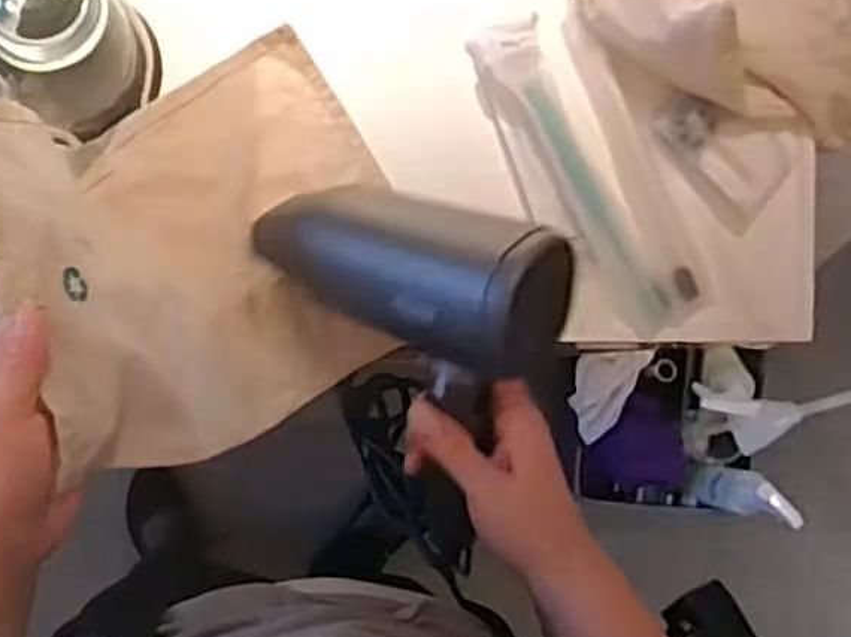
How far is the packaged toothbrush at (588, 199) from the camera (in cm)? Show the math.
Edges: (481, 30), (662, 329)
Actual span across the line of sight ~ 22.5 cm
Apparent span = sqrt((662 - 481)**2 + (329 - 30)**2) = 350 px
Focal length ~ 890 px
Depth = focal length * actual span / apparent span = 890 * 22.5 / 350 = 57.2 cm
